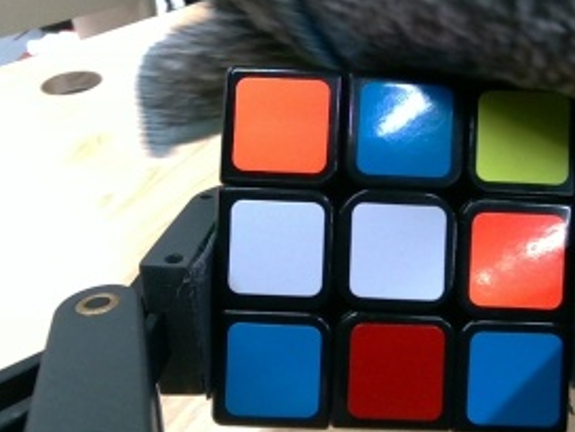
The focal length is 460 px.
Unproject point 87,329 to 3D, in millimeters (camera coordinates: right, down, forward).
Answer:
(-28, 16, 68)

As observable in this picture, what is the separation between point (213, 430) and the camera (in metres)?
0.171

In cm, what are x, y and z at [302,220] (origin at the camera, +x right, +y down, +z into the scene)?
(0.3, 0.1, 8.2)

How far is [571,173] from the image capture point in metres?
0.076

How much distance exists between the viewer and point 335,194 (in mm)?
83

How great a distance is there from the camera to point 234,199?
8.4 cm

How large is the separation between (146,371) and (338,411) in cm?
3.8

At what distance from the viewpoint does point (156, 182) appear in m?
0.290

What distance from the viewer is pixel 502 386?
7.7 cm

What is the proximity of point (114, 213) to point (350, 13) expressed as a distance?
21.5cm

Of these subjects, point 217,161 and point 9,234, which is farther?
point 217,161

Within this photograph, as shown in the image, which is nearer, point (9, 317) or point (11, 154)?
point (9, 317)

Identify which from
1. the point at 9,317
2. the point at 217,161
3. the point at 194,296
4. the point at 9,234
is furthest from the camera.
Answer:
the point at 217,161

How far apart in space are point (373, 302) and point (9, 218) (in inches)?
10.03

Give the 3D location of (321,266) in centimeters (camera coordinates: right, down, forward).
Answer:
(0.6, 0.9, 8.2)

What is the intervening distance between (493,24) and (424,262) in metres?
0.044

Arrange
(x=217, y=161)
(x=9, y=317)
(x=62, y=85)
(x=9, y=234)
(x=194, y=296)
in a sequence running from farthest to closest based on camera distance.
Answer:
(x=62, y=85) → (x=217, y=161) → (x=9, y=234) → (x=9, y=317) → (x=194, y=296)

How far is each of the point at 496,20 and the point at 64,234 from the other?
242 mm

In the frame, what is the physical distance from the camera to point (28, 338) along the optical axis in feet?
0.678

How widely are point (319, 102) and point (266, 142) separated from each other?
12 mm

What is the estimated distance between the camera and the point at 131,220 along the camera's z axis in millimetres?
264

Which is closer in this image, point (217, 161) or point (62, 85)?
point (217, 161)

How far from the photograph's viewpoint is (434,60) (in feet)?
0.259
